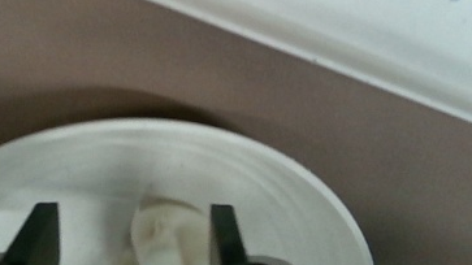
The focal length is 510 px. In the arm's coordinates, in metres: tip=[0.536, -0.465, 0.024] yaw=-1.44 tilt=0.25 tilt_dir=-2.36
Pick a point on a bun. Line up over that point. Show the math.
Bun: at (168, 263)
Where the gripper would land: (130, 238)
Offset right in the image ≈ 0.012 m
Offset up in the image ≈ -0.005 m
Image right, in the arm's axes = (cos(yaw), sin(yaw)) = (cos(-1.44), sin(-1.44)) = (0.130, -0.991)
Image up, in the arm's axes = (-sin(yaw), cos(yaw)) = (0.991, 0.130)
Move = offset right × image right + offset up × image up = 0.012 × (0.130, -0.991) + (-0.005) × (0.991, 0.130) = (-0.003, -0.013) m
Target = tip + move = (0.536, -0.465) + (-0.003, -0.013) = (0.533, -0.478) m
Distance to move = √((-0.003)² + (-0.013)²) = 0.013 m
Lined up already (within 0.02 m)? 0.013 < 0.02, so yes
